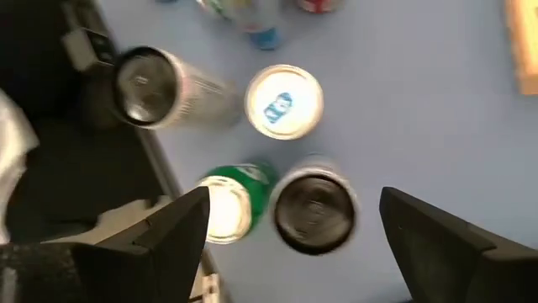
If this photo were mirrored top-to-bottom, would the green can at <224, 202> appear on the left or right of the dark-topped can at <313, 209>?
left
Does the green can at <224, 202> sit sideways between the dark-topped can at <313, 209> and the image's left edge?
yes
